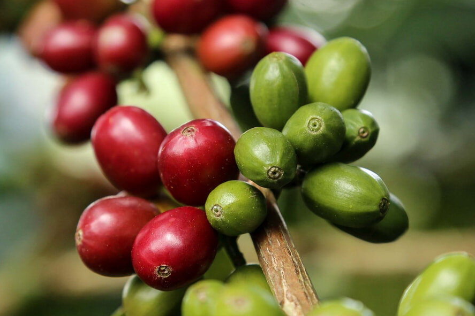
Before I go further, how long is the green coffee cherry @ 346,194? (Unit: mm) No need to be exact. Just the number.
14
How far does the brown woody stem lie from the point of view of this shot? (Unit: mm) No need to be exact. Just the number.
133
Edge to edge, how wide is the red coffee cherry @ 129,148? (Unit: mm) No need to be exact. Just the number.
12
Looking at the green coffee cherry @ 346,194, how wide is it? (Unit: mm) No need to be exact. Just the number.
10
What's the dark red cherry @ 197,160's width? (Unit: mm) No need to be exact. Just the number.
13
